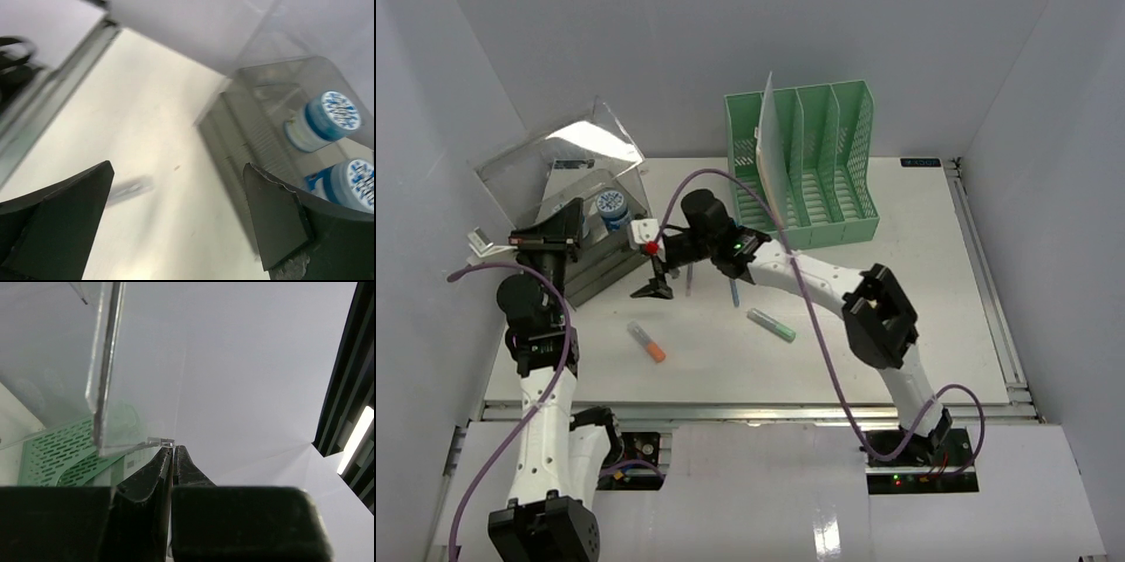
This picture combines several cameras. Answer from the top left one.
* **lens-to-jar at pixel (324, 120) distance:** 27.8 cm
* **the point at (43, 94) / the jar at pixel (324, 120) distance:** 41.9 cm
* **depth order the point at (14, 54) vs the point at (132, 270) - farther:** The point at (14, 54)
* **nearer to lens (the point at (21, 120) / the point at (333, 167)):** The point at (333, 167)
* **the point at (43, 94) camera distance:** 37.2 cm
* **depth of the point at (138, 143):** 37.7 cm
